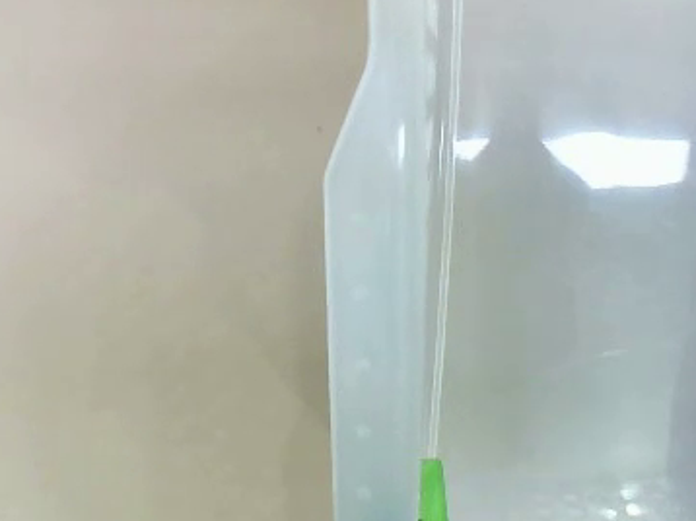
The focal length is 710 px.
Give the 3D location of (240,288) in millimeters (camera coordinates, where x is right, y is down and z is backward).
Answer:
(-30, 8, -194)

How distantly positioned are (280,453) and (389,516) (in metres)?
0.11

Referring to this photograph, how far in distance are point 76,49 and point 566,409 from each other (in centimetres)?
17.0

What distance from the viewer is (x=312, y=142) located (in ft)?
0.59

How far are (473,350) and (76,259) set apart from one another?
119 mm

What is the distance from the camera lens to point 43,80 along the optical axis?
0.601 feet

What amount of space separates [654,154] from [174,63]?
12.7 cm

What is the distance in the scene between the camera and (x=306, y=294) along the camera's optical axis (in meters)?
0.19

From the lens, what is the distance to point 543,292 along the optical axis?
18.3cm

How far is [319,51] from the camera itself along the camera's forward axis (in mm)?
170

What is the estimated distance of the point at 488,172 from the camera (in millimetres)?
177

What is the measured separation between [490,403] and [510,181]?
2.46 inches

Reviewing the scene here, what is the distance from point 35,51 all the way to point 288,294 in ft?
0.33

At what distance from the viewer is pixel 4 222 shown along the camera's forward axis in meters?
0.20

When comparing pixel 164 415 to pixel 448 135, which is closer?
pixel 448 135

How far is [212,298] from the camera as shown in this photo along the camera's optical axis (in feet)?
0.65

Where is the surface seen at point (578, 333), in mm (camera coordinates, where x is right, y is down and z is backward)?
(63, 19, -184)

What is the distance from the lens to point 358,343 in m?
0.10

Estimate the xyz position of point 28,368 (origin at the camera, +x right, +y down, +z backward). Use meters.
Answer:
(-0.107, 0.034, -0.216)
